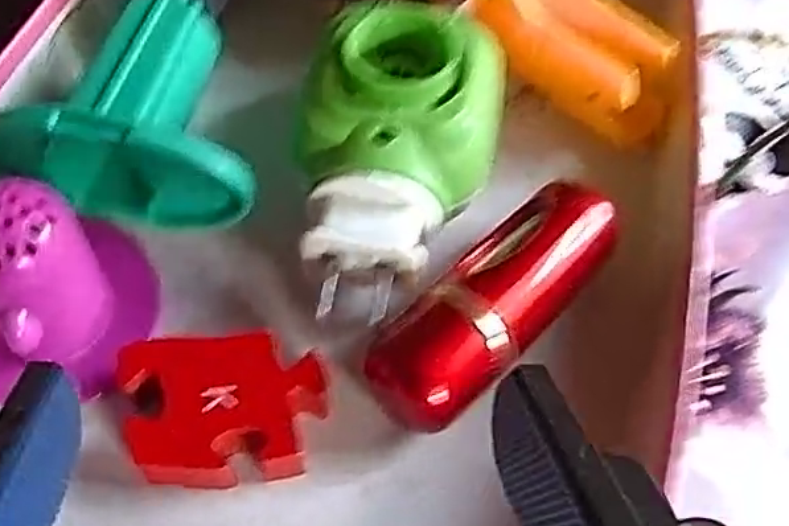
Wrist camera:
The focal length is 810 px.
Working right-to-left across the frame, which of the orange clip and the magenta toy gets handled last, the magenta toy or the orange clip?
(a) the orange clip
(b) the magenta toy
(b)
If this photo were printed on thin paper and viewed through the back against a light, would the orange clip appear to the left or right of the teal spool?
(a) left
(b) right
(a)
If a person described the red cylinder at [489, 309] as being to the left of the teal spool here, did they get it right?
(a) yes
(b) no
(b)
From the camera's view, to catch the red cylinder at [489, 309] before it topples sideways into the magenta toy, put the support on its right or left side?
(a) left
(b) right
(a)
